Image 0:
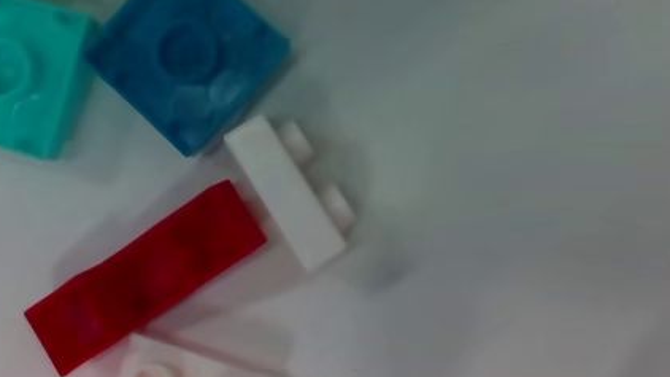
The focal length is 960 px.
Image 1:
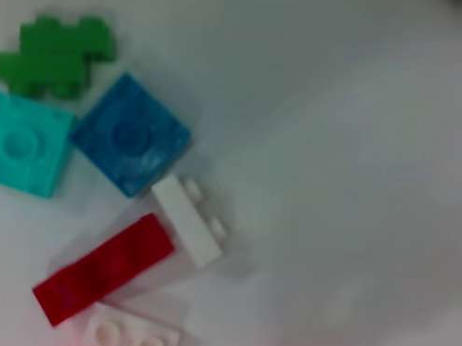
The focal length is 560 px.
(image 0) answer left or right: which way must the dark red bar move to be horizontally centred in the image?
right
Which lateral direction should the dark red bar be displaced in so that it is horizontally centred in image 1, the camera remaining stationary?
right
